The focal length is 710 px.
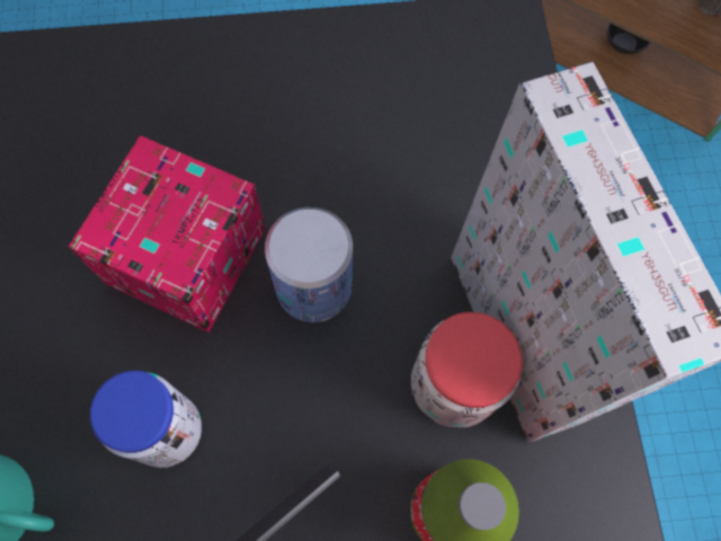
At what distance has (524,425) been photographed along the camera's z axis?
64.5 cm

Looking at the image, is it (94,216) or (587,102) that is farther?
(94,216)

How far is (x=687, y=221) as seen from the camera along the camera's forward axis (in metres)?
1.55

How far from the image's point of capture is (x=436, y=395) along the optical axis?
1.873 ft

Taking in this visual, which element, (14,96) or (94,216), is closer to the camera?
(94,216)

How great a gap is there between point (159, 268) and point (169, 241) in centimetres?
2.6

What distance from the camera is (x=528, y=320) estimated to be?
54.8 centimetres

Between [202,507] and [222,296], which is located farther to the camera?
[222,296]

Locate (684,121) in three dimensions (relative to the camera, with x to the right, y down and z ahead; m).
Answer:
(0.731, -0.337, 1.627)

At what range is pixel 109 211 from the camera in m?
0.61

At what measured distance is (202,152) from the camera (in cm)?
74.5

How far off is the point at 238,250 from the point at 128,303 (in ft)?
0.41

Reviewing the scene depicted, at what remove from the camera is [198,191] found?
620 mm

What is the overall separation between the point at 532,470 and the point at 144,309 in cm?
39.3

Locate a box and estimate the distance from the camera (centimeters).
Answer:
[171,232], 60.6 centimeters

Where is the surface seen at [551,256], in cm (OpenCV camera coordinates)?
(12.5, -0.9, 46.8)

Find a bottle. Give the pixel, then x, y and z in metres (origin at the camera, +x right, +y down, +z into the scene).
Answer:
(464,504), at (0.070, 0.156, 0.477)

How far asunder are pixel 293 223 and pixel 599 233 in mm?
276

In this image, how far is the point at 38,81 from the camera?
0.77 meters
